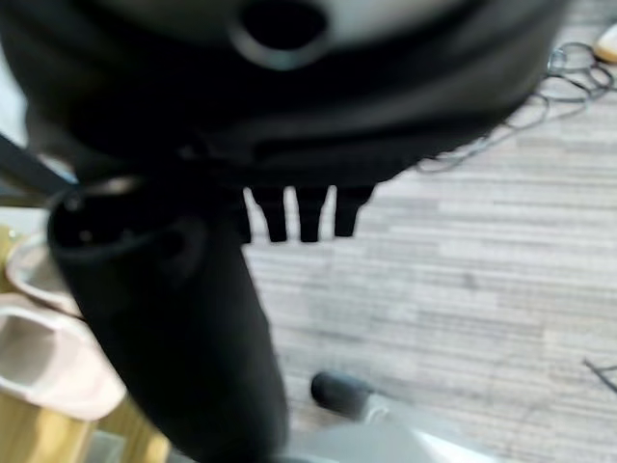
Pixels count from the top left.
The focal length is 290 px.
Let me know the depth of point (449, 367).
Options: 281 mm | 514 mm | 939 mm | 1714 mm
514 mm
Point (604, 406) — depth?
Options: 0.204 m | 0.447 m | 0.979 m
0.447 m
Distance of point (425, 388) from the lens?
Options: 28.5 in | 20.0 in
20.0 in
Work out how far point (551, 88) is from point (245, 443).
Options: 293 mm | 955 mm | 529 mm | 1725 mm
955 mm
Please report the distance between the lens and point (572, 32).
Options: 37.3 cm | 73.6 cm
73.6 cm
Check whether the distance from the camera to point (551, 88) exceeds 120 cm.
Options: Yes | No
No
